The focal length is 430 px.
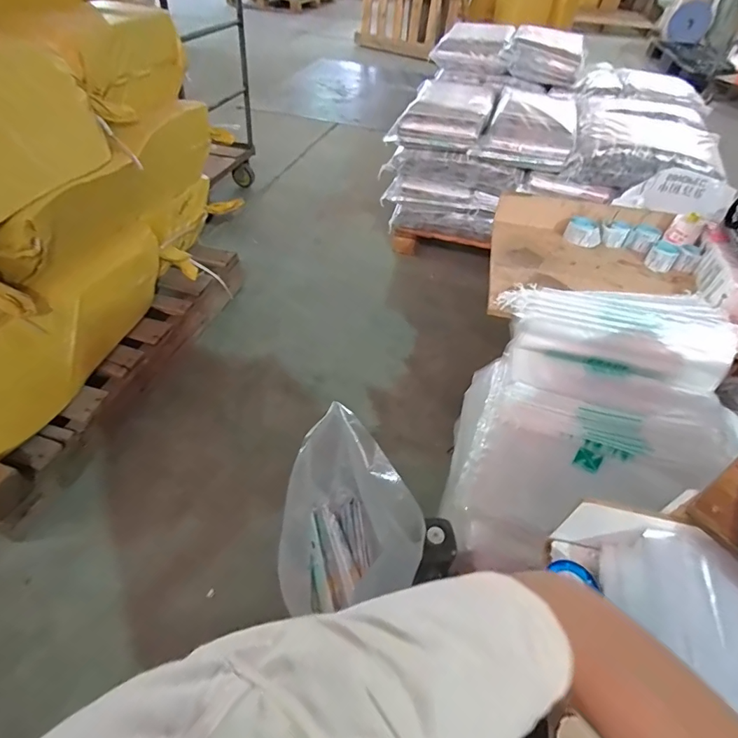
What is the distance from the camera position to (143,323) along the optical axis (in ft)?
4.446

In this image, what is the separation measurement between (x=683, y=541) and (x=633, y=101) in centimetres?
222.5

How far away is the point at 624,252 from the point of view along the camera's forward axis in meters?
1.184

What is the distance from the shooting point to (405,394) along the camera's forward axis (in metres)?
1.424

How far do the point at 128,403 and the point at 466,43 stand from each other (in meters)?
2.213

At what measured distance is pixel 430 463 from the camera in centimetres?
120.6

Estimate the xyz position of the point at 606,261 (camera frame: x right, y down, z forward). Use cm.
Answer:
(62.6, -28.3, 114.5)

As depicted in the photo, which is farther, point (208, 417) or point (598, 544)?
point (208, 417)

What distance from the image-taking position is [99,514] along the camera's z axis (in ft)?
3.786

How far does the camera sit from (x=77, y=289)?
1.161 metres

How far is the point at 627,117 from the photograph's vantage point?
1.750 meters

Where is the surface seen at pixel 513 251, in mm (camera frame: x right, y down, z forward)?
(383, -312, 1152)

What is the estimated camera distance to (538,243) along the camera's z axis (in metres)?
1.177

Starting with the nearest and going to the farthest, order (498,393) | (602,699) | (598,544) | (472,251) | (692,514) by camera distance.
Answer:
1. (602,699)
2. (692,514)
3. (598,544)
4. (498,393)
5. (472,251)

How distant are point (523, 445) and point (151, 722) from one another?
84.0 cm

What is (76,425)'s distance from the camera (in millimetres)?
1143

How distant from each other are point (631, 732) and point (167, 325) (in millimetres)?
1426

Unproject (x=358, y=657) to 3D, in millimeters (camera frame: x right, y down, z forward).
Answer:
(-5, 123, 185)

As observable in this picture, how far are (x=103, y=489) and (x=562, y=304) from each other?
125.0 cm

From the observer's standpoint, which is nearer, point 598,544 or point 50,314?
point 598,544

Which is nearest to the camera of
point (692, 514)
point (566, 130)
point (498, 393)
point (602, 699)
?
point (602, 699)

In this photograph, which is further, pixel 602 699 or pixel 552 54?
pixel 552 54

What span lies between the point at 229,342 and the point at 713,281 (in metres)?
1.391
